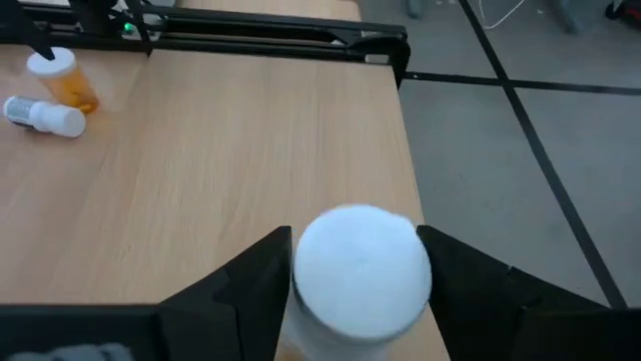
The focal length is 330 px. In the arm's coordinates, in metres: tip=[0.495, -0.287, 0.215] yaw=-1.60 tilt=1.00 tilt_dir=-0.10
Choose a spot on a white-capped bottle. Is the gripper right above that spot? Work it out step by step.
White-capped bottle: pixel (362, 271)
Going straight down, the gripper lands at: (353, 237)
Offset right in the picture ≈ -0.002 m
Offset up in the picture ≈ -0.017 m
Picture right, in the arm's axes = (cos(yaw), sin(yaw)) = (cos(-1.60), sin(-1.60)) = (-0.029, -1.000)
Picture up, in the arm's axes = (-sin(yaw), cos(yaw)) = (1.000, -0.029)
Move = offset right × picture right + offset up × picture up = -0.002 × (-0.029, -1.000) + (-0.017) × (1.000, -0.029) = (-0.017, 0.002) m
Goal = tip + move = (0.495, -0.287) + (-0.017, 0.002) = (0.478, -0.285) m
Length of the move = √((-0.017)² + 0.002²) = 0.017 m
Lined up (within 0.02 m)? 0.017 < 0.02, so yes
